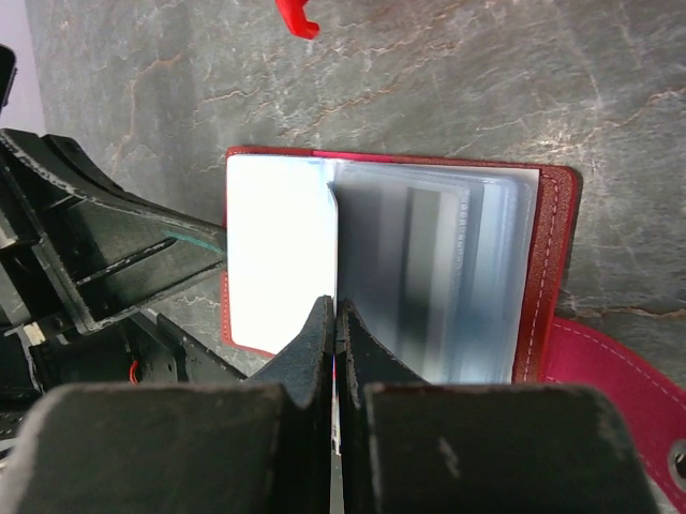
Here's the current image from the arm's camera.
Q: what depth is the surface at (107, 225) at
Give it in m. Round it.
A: 0.20
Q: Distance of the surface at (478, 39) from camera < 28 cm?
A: Yes.
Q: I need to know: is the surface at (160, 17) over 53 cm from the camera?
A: No.
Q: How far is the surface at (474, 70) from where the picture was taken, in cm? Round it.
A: 12
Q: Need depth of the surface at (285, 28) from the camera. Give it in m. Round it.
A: 0.17
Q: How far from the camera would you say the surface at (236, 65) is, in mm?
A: 203
